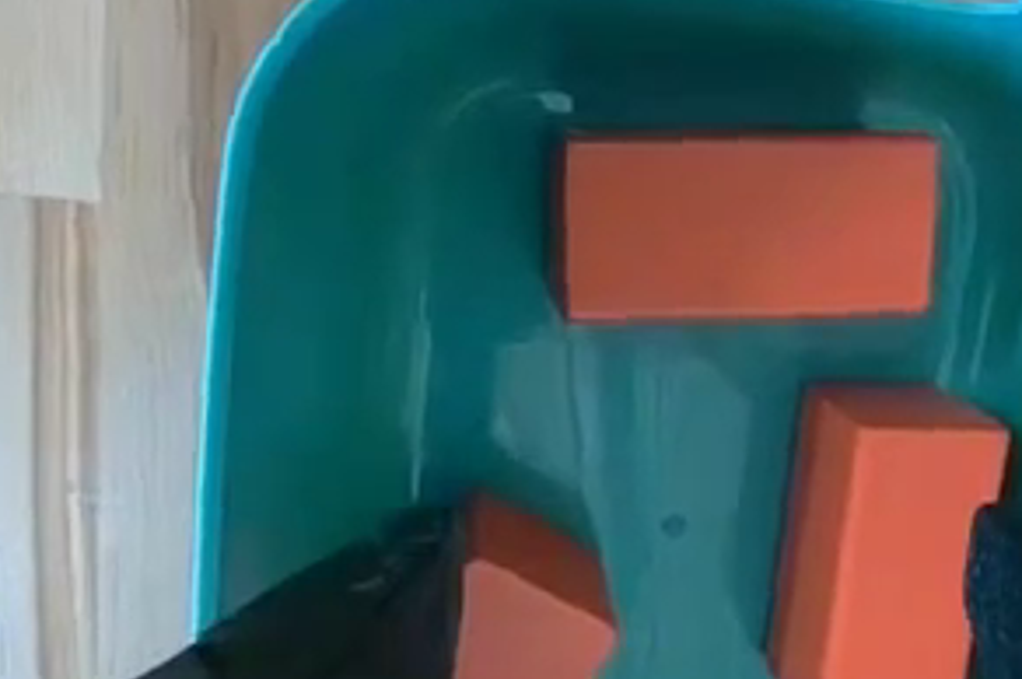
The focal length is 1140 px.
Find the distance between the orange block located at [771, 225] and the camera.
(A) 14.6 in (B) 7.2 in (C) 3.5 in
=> B
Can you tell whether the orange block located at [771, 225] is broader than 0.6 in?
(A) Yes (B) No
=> A
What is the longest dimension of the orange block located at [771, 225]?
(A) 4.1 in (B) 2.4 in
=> B
